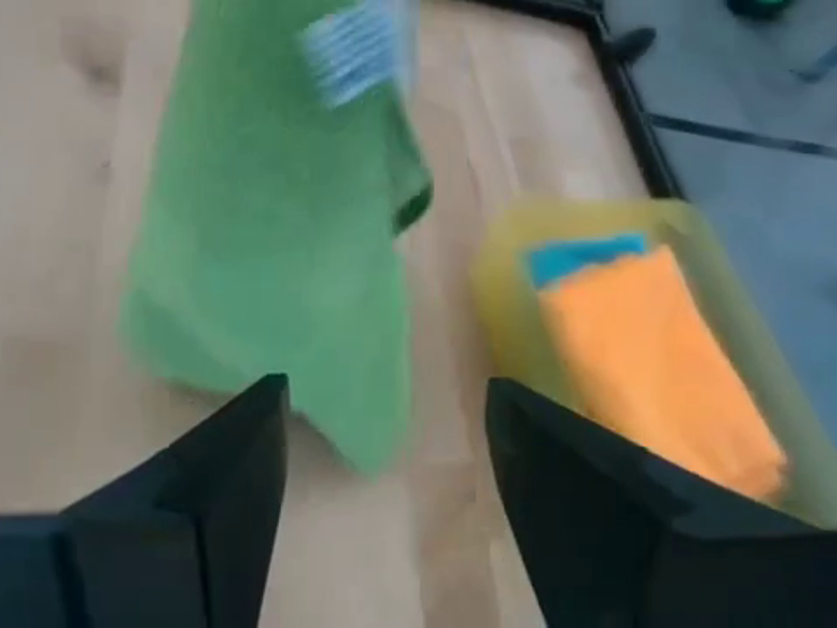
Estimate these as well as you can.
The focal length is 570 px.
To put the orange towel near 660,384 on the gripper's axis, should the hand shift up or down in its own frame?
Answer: down
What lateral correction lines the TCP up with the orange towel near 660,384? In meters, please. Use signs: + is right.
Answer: +0.182
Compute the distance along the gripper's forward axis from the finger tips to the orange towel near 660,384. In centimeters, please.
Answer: 20.5
